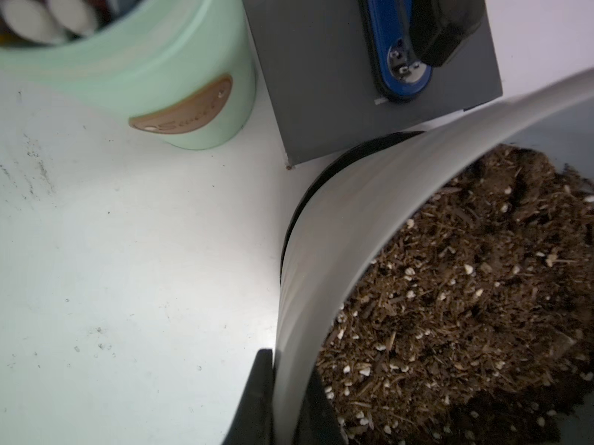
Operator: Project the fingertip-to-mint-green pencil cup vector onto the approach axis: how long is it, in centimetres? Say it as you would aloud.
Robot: Four centimetres
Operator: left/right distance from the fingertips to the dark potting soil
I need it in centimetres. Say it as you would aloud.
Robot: Right thirteen centimetres
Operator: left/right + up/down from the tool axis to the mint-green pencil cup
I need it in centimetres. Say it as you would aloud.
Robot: Left four centimetres; up nine centimetres
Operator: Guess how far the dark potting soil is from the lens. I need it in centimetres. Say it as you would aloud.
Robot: Eighteen centimetres
